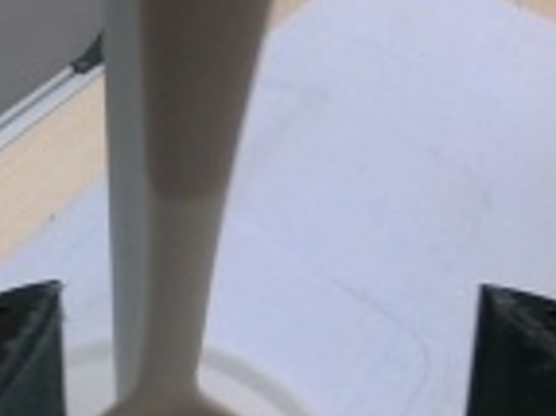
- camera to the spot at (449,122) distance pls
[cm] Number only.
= 60.2
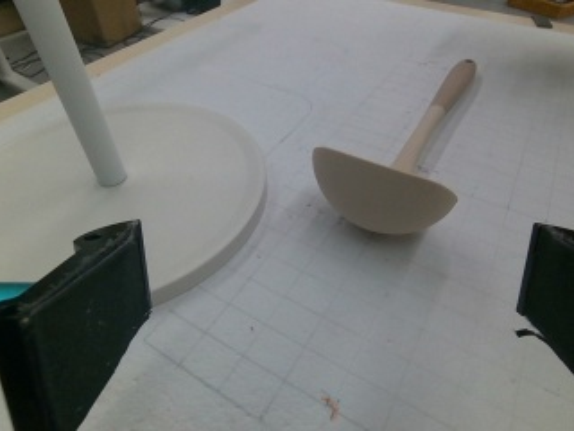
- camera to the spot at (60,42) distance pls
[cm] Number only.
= 20.6
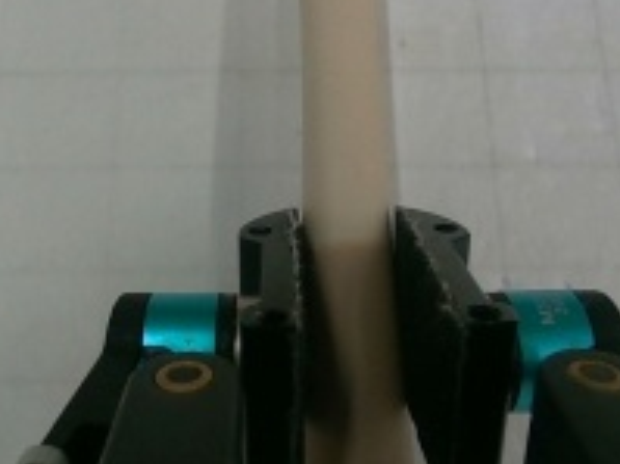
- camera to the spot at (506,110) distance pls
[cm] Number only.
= 13.2
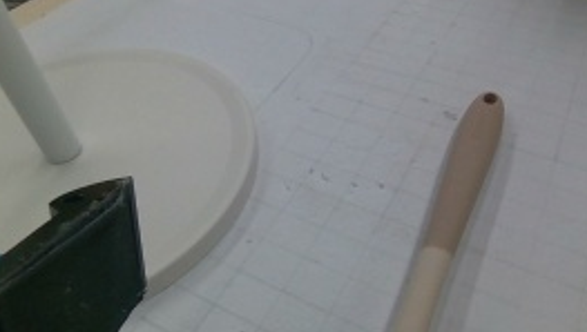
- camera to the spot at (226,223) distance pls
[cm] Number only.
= 24.0
